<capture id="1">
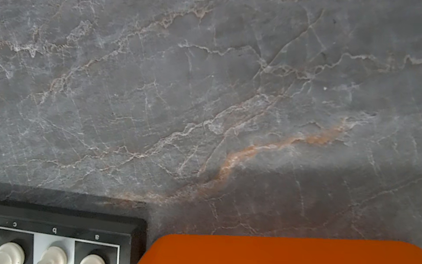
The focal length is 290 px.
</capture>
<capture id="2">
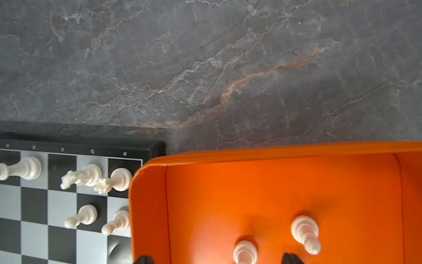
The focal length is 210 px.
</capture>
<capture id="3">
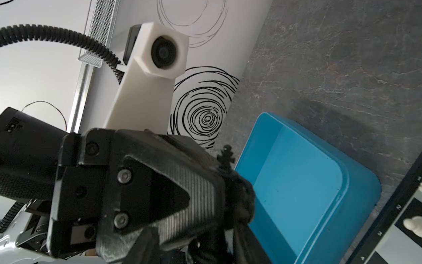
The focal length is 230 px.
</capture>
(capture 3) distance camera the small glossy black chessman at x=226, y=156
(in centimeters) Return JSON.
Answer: {"result_cm": 9.8}
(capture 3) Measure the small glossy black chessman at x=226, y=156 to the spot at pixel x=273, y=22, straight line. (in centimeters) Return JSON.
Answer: {"result_cm": 51.7}
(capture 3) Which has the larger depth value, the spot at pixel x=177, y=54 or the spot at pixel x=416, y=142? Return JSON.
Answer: {"result": "spot at pixel x=416, y=142"}
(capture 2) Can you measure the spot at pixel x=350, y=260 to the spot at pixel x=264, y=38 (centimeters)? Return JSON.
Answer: {"result_cm": 17.6}
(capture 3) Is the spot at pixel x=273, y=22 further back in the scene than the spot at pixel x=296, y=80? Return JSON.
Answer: {"result": true}
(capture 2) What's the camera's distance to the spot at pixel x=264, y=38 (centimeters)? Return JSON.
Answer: {"result_cm": 17.1}
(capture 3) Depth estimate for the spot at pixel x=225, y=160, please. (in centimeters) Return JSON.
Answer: {"result_cm": 9.8}
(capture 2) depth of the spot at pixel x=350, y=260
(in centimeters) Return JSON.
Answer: {"result_cm": 15.0}
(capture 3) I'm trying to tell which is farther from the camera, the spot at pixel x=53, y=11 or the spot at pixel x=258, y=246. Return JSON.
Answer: {"result": "spot at pixel x=53, y=11"}
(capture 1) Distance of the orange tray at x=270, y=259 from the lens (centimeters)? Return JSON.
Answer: {"result_cm": 16.2}
